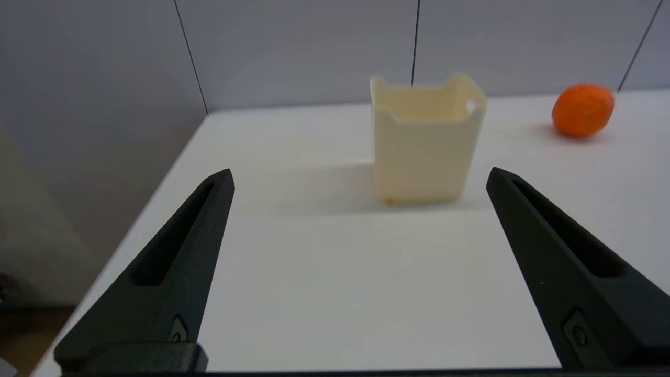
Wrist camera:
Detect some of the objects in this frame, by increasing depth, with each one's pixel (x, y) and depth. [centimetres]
cream plastic bin: [425, 137], 35.5 cm
orange ball: [582, 110], 47.8 cm

